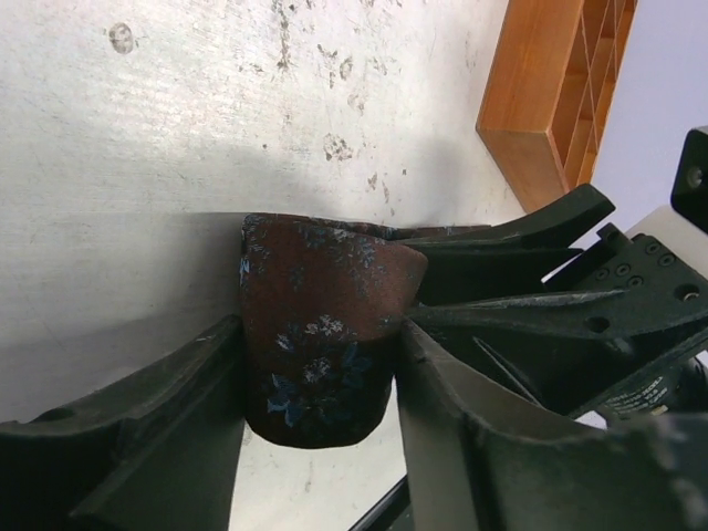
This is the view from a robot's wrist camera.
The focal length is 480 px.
Q: what is distance of pixel (174, 461) to the camera
(Unit: centimeters) Tell me briefly.
A: Close to 7.8 cm.
Q: which is nearer, pixel (131, 258) or pixel (427, 156)
Answer in a sentence.
A: That's pixel (131, 258).
Q: In this picture, how far from the camera is pixel (493, 283)? (Unit: centimeters) Tell me briefly.
A: Maybe 23.6 cm.
Q: how far away is pixel (604, 24) from the camera in this shot
(Unit: centimeters) Tell me briefly.
A: Estimated at 44.0 cm.
